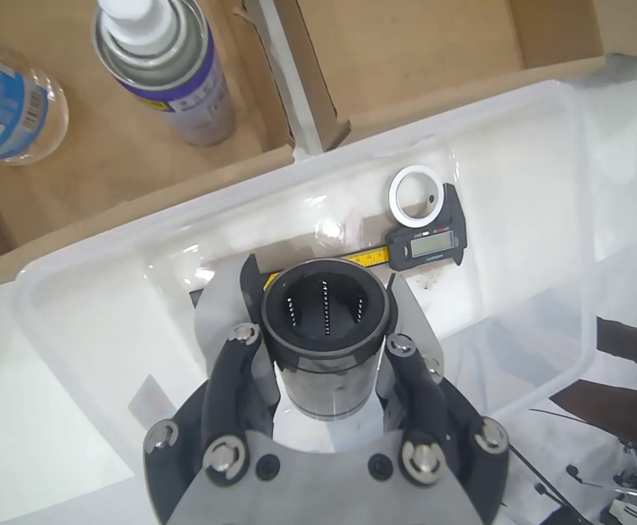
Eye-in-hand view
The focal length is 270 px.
Which is farther out, the spot at pixel (426, 120) or the spot at pixel (427, 14)?

spot at pixel (427, 14)

Compute the depth of the spot at pixel (155, 338) in camera coordinates. [centimeters] Digits only.

20.7

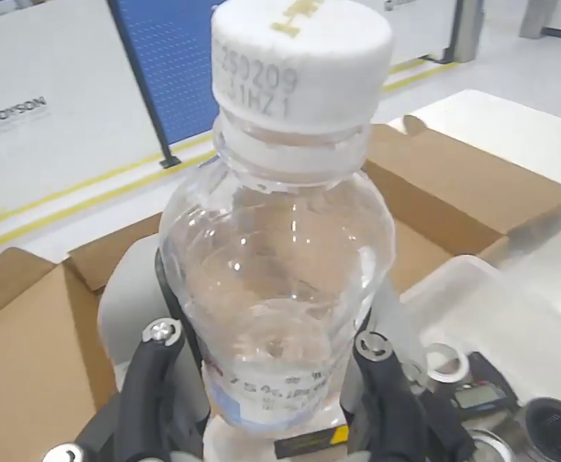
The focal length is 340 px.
Which is farther out, the spot at pixel (285, 8) or the spot at pixel (465, 48)?

spot at pixel (465, 48)

Compute the depth of the spot at pixel (66, 149) in camera coordinates. [centimeters] Digits only.

208.6

